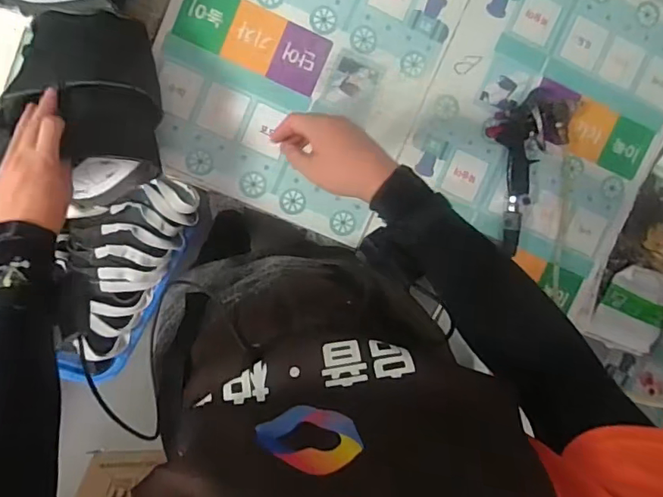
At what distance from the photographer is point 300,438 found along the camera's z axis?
0.37 meters

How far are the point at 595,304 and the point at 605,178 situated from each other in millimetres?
213

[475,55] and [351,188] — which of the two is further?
[475,55]

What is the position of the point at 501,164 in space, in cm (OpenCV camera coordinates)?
(26.5, -13.7, 81.5)

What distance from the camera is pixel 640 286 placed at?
2.998 feet

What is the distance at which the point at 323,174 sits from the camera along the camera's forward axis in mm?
543

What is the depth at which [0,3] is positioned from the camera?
646 millimetres

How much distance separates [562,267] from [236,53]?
2.059 ft

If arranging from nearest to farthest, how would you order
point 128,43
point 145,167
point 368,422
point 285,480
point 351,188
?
1. point 285,480
2. point 368,422
3. point 351,188
4. point 128,43
5. point 145,167

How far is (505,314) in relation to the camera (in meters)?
0.50

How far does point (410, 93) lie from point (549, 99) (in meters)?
0.21

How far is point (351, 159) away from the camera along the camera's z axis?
1.726 ft

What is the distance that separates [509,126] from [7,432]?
2.463 ft

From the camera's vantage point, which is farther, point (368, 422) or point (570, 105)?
point (570, 105)

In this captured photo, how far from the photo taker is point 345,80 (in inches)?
29.43

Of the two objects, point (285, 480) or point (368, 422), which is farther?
point (368, 422)

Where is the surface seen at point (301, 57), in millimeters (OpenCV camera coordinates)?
(-44, -280, 728)

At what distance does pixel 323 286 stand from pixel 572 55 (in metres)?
0.57

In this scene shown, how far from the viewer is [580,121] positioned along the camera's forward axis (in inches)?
32.90

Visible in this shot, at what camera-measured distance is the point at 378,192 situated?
51.5 cm

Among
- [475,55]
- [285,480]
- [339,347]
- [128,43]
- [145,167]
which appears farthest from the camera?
[475,55]

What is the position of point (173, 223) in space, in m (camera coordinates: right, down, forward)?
(-0.341, -0.057, 1.084)

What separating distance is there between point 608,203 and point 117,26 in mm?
796
